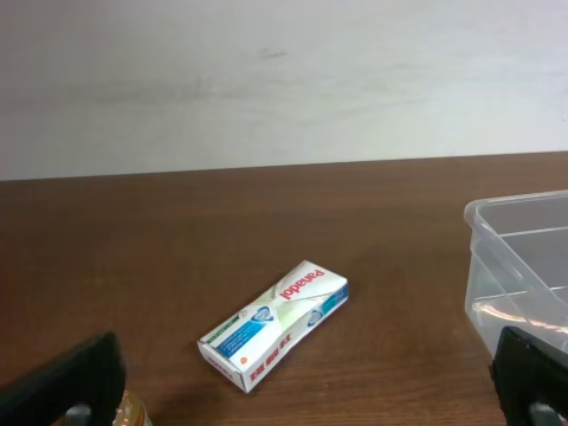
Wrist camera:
Measure how far the surface at (x=434, y=354) and the surface at (x=567, y=232) are from each other. Roughly is fine. Tell me briefly. approx 15 centimeters
Find the depth of the surface at (x=434, y=354). Roughly is fine. Answer in a sentence. The depth is 29 centimeters.
What's the z-distance of the surface at (x=567, y=232) from the camera? Roughly is fine. Tell me briefly. 30 centimeters.
